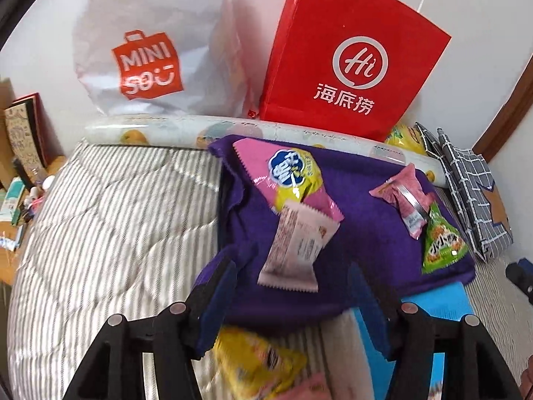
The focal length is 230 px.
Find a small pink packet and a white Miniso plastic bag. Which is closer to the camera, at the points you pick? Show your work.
Small pink packet: pixel (304, 231), depth ≈ 20.1 cm
White Miniso plastic bag: pixel (158, 42), depth ≈ 17.2 cm
Depths: 17.2 < 20.1
Closer: white Miniso plastic bag
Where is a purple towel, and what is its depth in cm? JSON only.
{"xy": [372, 235], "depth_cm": 26.8}
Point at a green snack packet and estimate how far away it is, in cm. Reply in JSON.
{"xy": [446, 247], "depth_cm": 23.4}
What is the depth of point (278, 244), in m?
0.194
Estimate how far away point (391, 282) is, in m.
0.232
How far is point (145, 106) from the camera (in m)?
0.231
